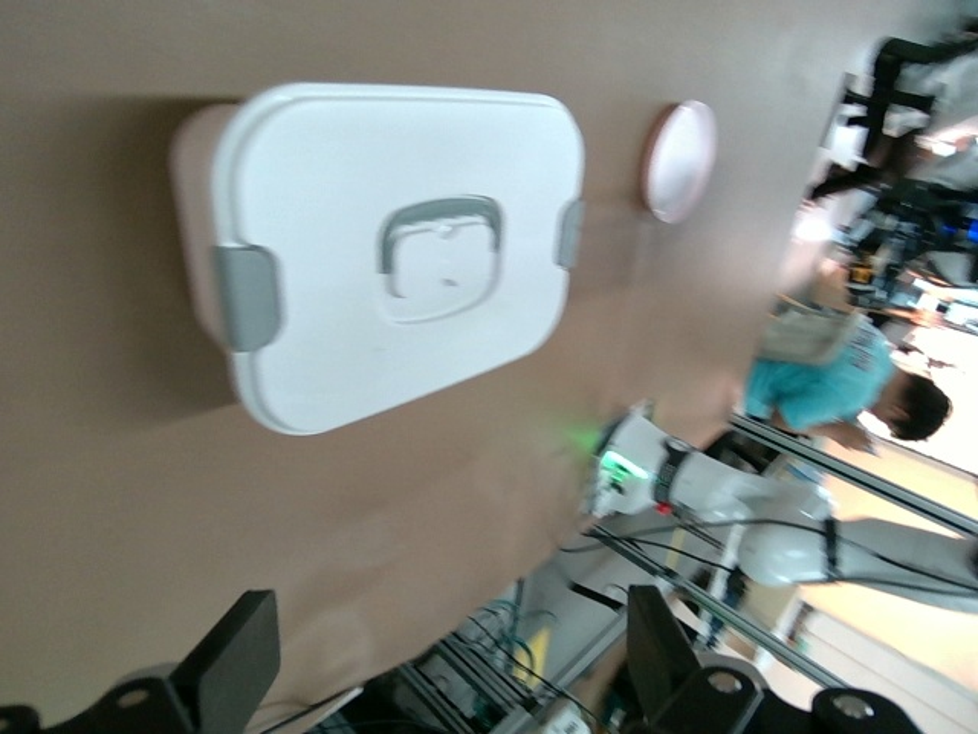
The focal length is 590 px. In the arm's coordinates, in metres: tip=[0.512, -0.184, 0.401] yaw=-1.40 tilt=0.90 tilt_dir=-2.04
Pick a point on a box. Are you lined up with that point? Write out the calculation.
Box: at (382, 243)
Going straight down, the gripper lands at: (62, 245)
Error right in the picture ≈ 0.159 m
Error up in the picture ≈ -0.005 m
Picture right, in the arm's axes = (cos(yaw), sin(yaw)) = (cos(-1.40), sin(-1.40)) = (0.170, -0.985)
Picture up, in the arm's axes = (-sin(yaw), cos(yaw)) = (0.985, 0.170)
Move = error right × picture right + error up × picture up = 0.159 × (0.170, -0.985) + (-0.005) × (0.985, 0.170) = (0.022, -0.157) m
New position = tip + move = (0.512, -0.184) + (0.022, -0.157) = (0.534, -0.341) m
Length of the move = √(0.022² + (-0.157)²) = 0.159 m
Lined up (within 0.02 m)? 0.159 ≥ 0.02, so no
